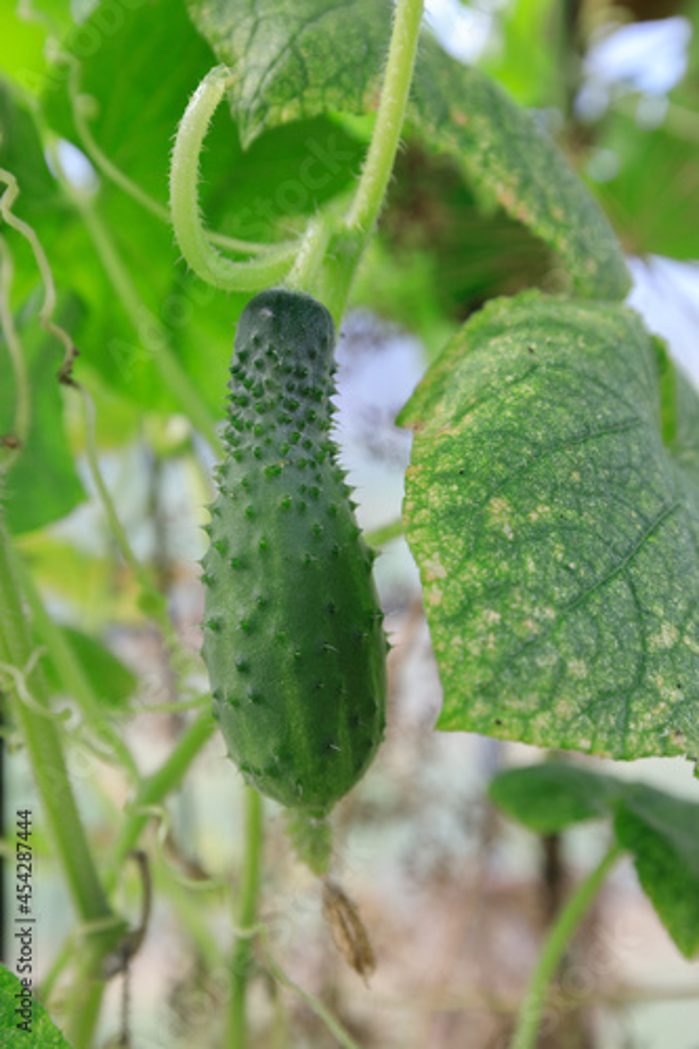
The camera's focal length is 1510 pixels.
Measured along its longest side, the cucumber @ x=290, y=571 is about 9.4 cm.
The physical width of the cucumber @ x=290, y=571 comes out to 2.9 cm.
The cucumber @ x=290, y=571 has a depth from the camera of 26.6 cm.
